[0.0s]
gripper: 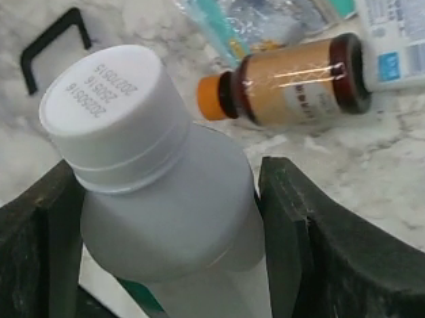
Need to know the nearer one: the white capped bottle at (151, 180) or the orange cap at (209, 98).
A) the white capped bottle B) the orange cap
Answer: A
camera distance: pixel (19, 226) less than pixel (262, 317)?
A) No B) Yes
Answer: B
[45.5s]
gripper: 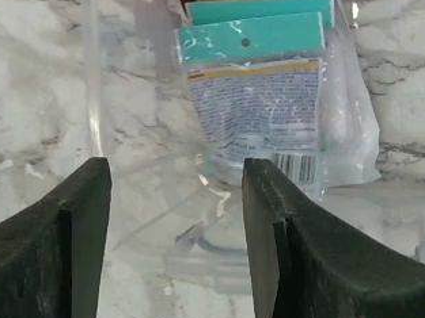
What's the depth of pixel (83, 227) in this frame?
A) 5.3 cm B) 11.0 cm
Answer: B
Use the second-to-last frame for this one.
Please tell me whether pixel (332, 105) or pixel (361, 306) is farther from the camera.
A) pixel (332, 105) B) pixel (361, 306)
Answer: A
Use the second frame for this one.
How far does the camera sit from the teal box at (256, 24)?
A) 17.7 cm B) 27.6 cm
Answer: B
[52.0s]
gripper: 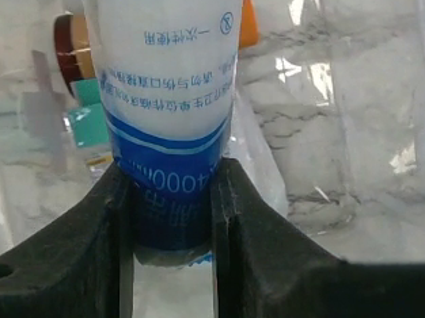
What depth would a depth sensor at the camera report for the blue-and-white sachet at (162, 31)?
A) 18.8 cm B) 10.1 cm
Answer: B
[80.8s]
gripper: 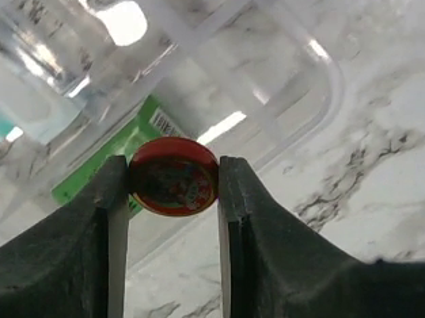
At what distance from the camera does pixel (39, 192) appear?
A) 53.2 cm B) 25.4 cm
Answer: B
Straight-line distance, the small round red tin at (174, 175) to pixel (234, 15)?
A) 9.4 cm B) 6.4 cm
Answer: A
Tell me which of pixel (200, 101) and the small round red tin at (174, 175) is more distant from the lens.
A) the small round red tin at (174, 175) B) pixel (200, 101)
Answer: B
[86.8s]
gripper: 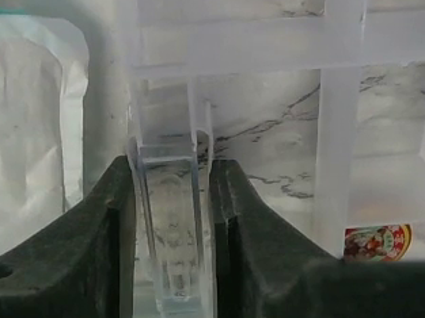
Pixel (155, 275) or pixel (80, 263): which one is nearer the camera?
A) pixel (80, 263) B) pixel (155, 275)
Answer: A
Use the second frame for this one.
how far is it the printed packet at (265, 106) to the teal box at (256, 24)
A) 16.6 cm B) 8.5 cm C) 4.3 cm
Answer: C
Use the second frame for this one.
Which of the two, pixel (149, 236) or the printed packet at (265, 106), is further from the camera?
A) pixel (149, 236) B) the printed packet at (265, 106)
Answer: A
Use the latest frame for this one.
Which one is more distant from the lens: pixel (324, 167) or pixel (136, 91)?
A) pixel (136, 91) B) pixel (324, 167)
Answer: B
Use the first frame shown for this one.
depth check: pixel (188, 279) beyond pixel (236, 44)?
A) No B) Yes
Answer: A
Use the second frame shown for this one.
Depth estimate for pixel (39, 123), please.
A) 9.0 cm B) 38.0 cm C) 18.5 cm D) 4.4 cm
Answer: B
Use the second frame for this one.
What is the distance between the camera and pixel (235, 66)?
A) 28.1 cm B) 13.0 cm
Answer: A
